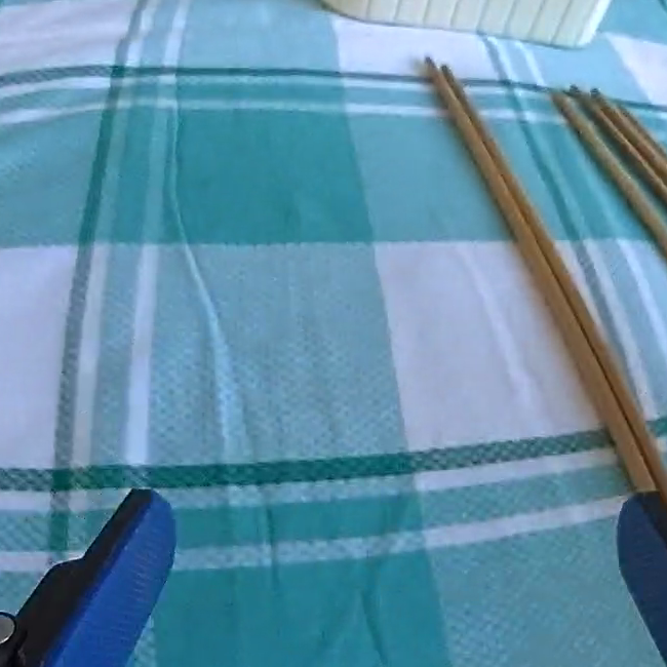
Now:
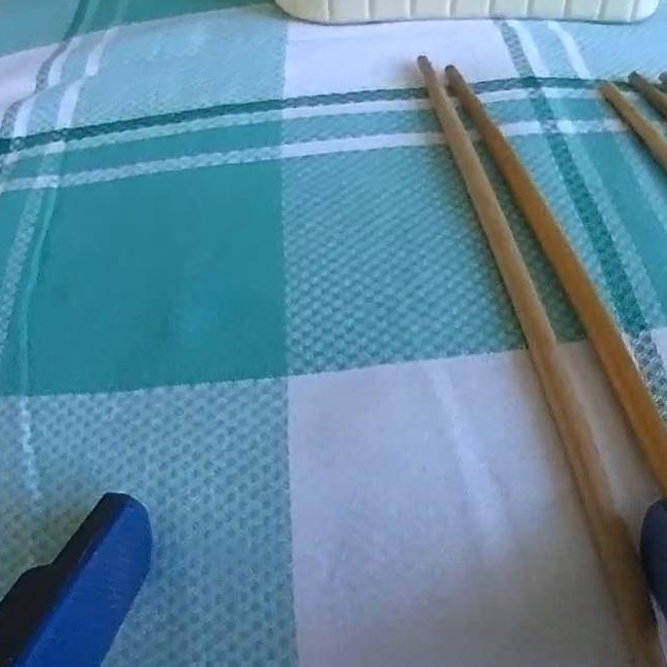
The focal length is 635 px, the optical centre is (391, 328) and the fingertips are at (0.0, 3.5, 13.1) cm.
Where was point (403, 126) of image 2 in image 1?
[422, 102]
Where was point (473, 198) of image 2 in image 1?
[475, 155]
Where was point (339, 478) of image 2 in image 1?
[414, 303]
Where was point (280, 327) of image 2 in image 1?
[366, 215]
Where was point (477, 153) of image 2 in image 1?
[474, 127]
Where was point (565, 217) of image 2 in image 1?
[530, 173]
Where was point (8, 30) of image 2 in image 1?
out of view
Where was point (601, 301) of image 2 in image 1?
[554, 222]
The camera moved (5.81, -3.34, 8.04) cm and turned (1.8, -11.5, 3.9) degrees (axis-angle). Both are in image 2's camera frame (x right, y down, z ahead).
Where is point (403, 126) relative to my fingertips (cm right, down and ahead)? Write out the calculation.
In image 1: (422, 102)
Lens distortion: small
Corrected for the turn = (422, 102) rotated by (-1.8, 11.5, -3.9) degrees = (536, 112)
Parallax in x = 536 - 403 = 133 px
Pixels from centre = 536 - 391 = 145 px
Depth = (focal length * move right - pixels from centre * move ahead) / parallax = (635 * 5.81 - 145 * 8.04) / 133 = (3689.35 - 1165.8) / 133 = 2523.55 / 133 = 19.0 cm
Right of the camera ≈ 0.4 cm
Down from the camera ≈ -6.2 cm
Offset = (right, down, depth) - fingertips = (0.4, -6.2, 19.0) - (0.0, 3.5, 13.1) = (0.4, -9.7, 5.9) cm
Would closing now pinch that exact spot? no
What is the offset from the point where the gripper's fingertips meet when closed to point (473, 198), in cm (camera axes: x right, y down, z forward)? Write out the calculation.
In image 1: (475, 155)
Lens distortion: small
Corrected for the turn = (475, 155) rotated by (-1.8, 11.5, -3.9) degrees = (597, 159)
Parallax in x = 597 - 473 = 124 px
Pixels from centre = 597 - 391 = 206 px
Depth = (focal length * move right - pixels from centre * move ahead) / parallax = (635 * 5.81 - 206 * 8.04) / 124 = (3689.35 - 1656.24) / 124 = 2033.11 / 124 = 16.4 cm
Right of the camera = (x - centre x) * depth / focal length = (473 - 391) * 16.4 / 635 = 2.1 cm
Down from the camera = (y - centre y) * depth / focal length = (198 - 328) * 16.4 / 635 = -3.4 cm
Offset = (right, down, depth) - fingertips = (2.1, -3.4, 16.4) - (0.0, 3.5, 13.1) = (2.1, -6.9, 3.3) cm
Would closing now pinch that exact spot? no
